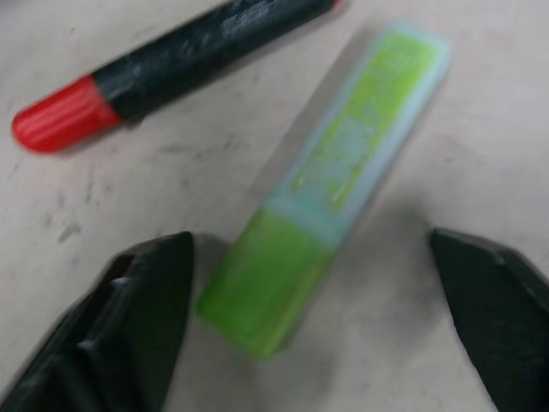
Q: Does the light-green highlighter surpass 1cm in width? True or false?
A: true
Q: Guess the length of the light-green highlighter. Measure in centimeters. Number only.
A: 10.8
